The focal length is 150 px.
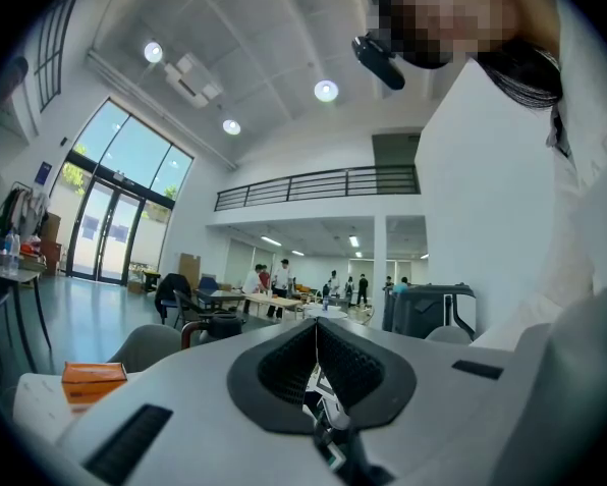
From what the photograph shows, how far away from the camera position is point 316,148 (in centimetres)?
388.6

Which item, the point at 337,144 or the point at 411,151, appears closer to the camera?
the point at 411,151

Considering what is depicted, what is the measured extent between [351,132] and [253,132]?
3.36 m

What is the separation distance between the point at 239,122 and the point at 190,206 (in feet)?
10.22

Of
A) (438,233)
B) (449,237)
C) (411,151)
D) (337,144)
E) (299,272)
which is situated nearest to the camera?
(449,237)

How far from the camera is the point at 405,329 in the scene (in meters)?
1.00

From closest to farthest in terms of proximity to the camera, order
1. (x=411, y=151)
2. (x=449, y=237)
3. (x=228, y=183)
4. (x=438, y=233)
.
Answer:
(x=449, y=237)
(x=438, y=233)
(x=411, y=151)
(x=228, y=183)

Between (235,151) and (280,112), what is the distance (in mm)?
2354

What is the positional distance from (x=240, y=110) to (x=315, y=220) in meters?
4.16

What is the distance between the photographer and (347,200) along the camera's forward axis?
310.9 centimetres

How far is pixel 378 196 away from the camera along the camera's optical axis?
113.68 inches

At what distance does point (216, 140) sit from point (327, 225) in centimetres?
472.1

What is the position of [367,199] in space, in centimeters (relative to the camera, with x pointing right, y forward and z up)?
(130.9, 296.1, 90.9)

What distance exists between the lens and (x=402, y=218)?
8.989 ft

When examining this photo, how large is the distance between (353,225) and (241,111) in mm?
4779

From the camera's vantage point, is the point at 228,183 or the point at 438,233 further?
the point at 228,183

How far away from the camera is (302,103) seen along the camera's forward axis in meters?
3.54

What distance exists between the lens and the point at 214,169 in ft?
15.62

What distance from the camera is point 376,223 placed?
9.282ft

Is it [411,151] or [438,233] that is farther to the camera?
[411,151]

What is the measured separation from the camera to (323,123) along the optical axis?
3831mm

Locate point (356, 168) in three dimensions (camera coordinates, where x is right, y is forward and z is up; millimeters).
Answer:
(1247, 3294, 1761)

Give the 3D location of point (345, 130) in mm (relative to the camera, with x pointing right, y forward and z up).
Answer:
(1125, 3569, 3080)
